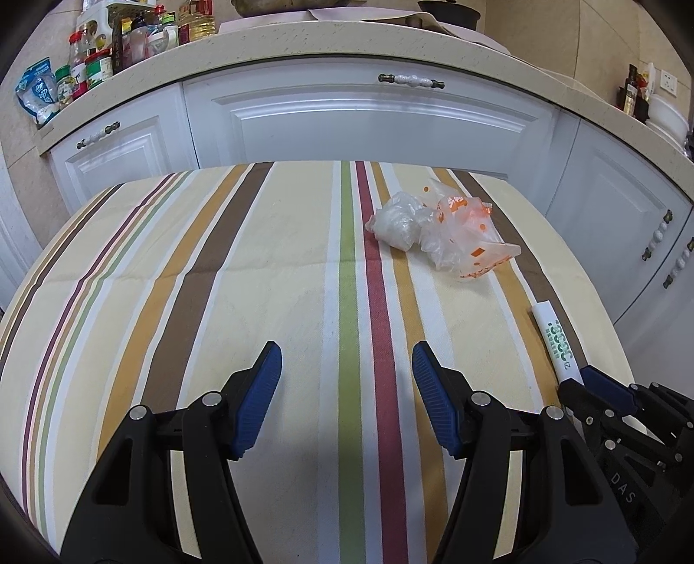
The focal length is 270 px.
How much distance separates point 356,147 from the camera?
45.3 centimetres

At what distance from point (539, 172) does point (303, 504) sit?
787 mm

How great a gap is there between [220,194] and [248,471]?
0.958ft

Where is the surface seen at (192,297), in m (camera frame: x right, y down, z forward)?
(-0.118, 0.013, 0.179)

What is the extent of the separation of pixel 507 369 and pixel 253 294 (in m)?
0.180

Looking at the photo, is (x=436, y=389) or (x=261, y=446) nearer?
(x=436, y=389)

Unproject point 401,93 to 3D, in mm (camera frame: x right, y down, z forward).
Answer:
(94, -330, 384)

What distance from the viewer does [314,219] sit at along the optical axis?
247mm

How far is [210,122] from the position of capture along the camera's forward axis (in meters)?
0.365

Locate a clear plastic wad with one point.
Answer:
(397, 219)

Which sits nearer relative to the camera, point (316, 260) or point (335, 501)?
point (335, 501)

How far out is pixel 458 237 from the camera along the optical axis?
168mm

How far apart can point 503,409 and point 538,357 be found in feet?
0.381

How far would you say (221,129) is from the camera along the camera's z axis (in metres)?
0.382

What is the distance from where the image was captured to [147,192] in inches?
12.19

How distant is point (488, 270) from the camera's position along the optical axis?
0.559 ft

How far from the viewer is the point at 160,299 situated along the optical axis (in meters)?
0.176

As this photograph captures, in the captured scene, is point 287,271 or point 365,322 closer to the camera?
point 365,322
